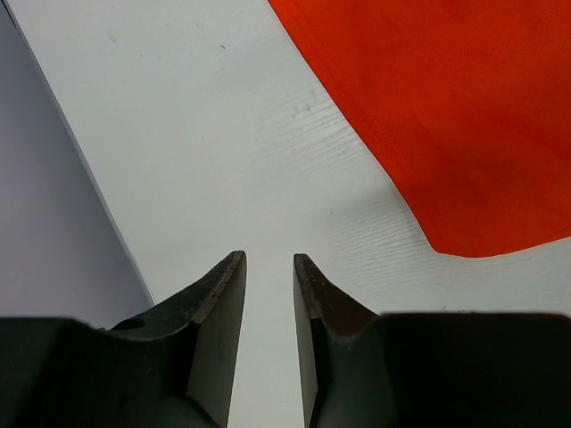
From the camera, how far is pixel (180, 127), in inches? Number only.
11.9
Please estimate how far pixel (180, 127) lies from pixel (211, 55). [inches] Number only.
2.6
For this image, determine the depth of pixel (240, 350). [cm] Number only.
35.1
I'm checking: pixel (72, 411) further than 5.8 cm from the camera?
no
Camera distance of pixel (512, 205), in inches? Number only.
8.5
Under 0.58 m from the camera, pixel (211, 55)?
yes
